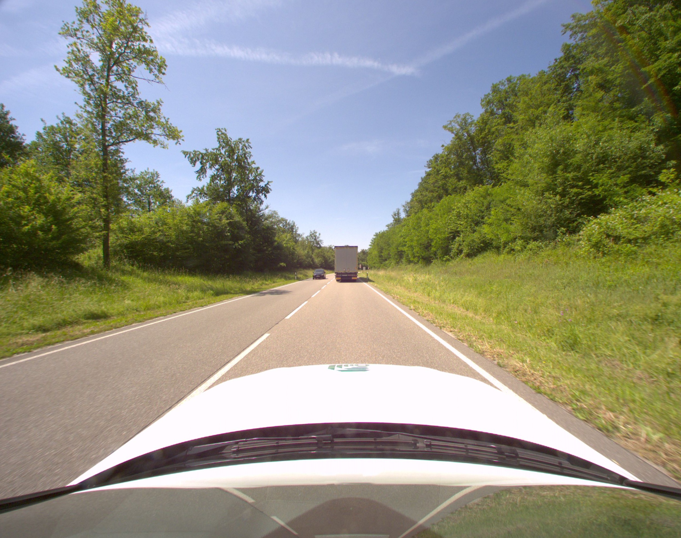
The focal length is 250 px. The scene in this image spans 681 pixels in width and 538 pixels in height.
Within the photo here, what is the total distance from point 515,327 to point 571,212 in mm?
11089

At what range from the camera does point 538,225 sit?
13615 millimetres

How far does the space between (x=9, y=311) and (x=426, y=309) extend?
12.8m

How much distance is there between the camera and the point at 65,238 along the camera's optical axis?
11281mm

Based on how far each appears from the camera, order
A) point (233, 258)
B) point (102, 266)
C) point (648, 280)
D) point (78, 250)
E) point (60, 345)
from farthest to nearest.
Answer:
point (233, 258)
point (102, 266)
point (78, 250)
point (648, 280)
point (60, 345)

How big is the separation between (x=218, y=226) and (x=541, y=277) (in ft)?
80.3

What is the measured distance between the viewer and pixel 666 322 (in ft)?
16.3

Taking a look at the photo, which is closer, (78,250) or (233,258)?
(78,250)

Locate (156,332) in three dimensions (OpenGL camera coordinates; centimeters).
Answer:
(-464, -157, -625)

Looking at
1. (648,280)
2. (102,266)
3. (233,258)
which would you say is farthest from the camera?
(233,258)

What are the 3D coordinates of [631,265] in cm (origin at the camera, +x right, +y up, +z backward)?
(876, 6, -779)

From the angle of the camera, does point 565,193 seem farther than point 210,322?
Yes

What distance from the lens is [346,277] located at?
3000cm

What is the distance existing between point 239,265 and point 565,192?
2970 centimetres

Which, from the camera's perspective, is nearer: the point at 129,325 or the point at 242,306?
the point at 129,325

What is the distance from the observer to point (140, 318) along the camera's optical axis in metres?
8.09

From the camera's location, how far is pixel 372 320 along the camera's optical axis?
7.26m

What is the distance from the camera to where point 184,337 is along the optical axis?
5.78 m

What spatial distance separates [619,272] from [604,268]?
92 centimetres

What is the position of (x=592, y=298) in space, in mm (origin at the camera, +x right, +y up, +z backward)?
(6772, -846, -6993)

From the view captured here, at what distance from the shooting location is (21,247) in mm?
10676

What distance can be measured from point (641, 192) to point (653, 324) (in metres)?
10.7

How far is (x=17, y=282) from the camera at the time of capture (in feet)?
30.6
